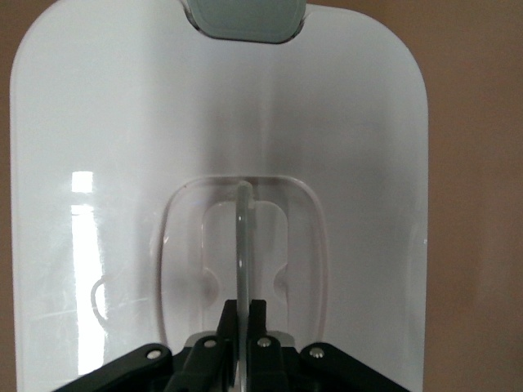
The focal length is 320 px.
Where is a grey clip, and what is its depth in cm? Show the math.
Location: (246, 16)
Opposite edges: (189, 22), (303, 22)
Size in pixels = 303 − 189 = 114 px
Real size ≈ 7.2 cm
Depth = focal length × real size / size in pixels = 320 × 7.2 / 114 = 20.2 cm
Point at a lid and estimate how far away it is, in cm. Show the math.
Location: (107, 122)
Opposite edges: (11, 195), (427, 195)
Size in pixels = 427 − 11 = 416 px
Real size ≈ 25.9 cm
Depth = focal length × real size / size in pixels = 320 × 25.9 / 416 = 19.9 cm
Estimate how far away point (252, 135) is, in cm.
20.1
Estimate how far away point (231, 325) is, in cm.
13.5
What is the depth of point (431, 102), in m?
0.364
